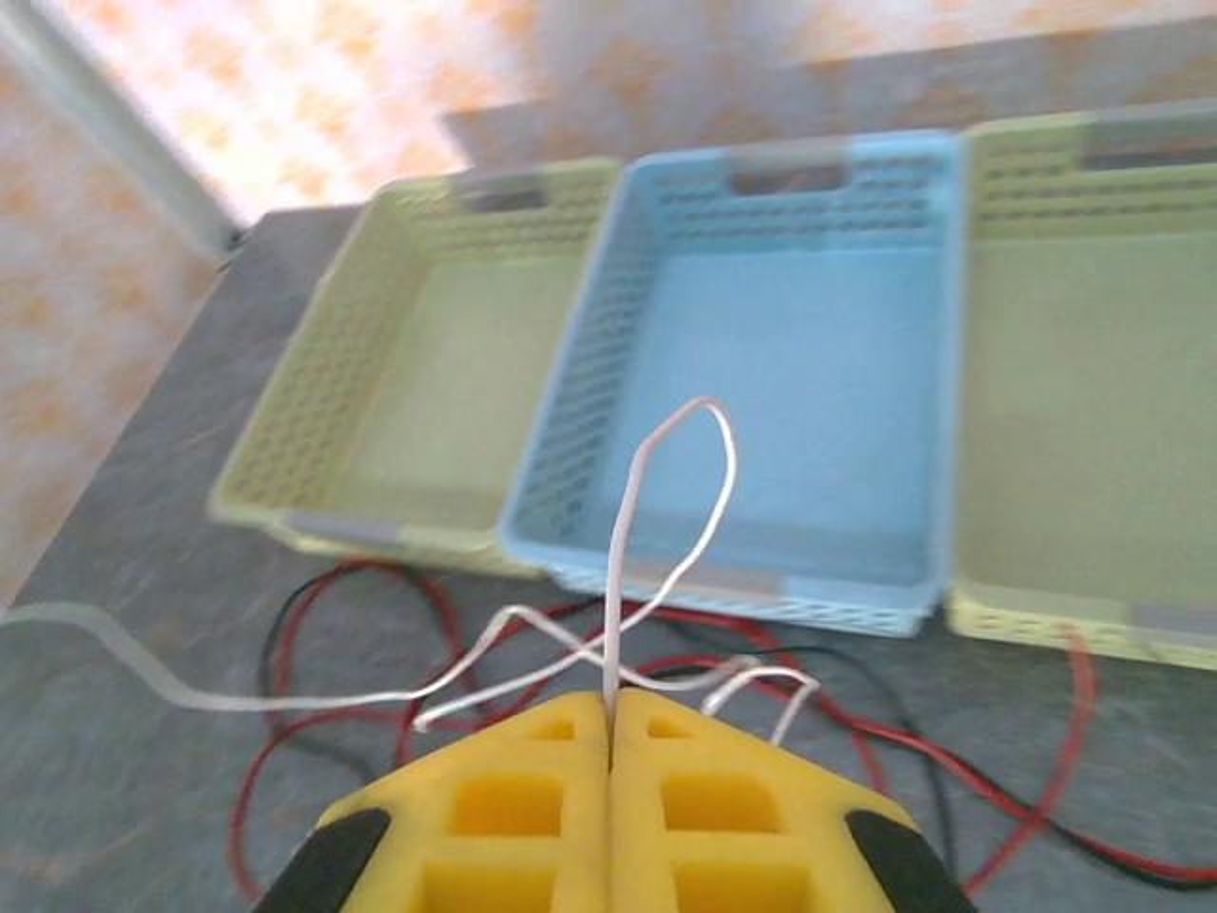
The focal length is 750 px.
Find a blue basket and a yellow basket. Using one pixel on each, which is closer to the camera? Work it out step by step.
Blue basket: at (780, 280), depth ~ 51.2 cm
Yellow basket: at (1088, 442), depth ~ 39.3 cm
Comparison: 39.3 < 51.2
Closer to the camera: yellow basket
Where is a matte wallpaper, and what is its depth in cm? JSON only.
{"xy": [103, 290], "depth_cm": 70.7}
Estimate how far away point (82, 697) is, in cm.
51.0
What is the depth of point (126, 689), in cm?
50.3
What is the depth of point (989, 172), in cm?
44.0
